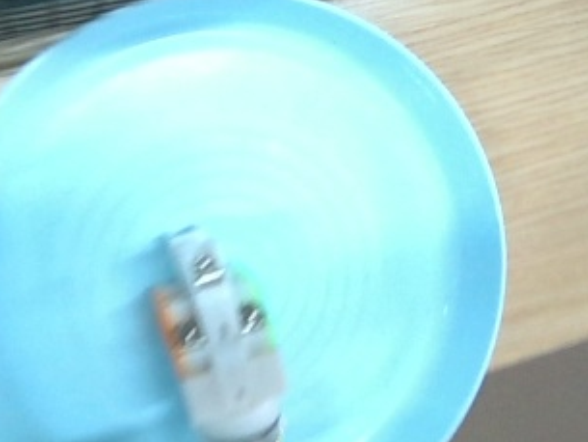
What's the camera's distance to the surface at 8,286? approx. 22.1 cm
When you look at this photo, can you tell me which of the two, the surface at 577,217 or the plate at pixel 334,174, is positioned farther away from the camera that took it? the surface at 577,217
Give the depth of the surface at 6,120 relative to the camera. approx. 20.2 cm
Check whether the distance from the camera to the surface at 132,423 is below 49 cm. yes
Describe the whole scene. A light blue round plate takes up most of the view, resting on a surface with light wood grain. Near the bottom, a blurry whitish object with shiny metal parts and touches of orange and green appears over the plate. A dark area shows at the top left corner and a brownish-grey area at the bottom right.
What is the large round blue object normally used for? Holding or serving food.
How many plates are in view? One.
